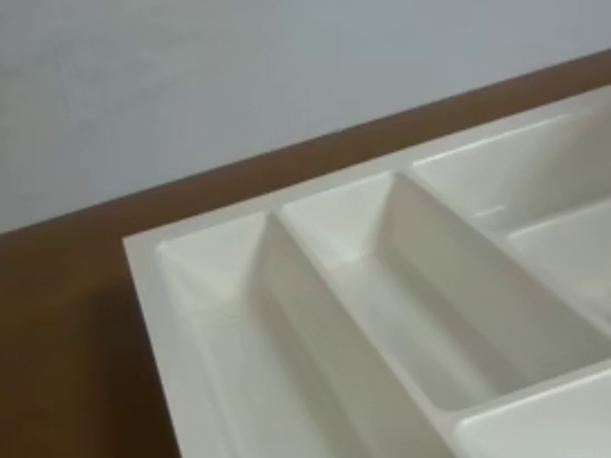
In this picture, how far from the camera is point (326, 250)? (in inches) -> 18.1
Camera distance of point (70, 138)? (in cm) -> 57.2
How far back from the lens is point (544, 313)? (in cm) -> 33.5
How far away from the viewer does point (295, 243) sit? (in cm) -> 40.7
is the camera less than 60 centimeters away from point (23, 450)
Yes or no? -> Yes
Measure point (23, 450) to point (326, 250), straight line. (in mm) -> 213
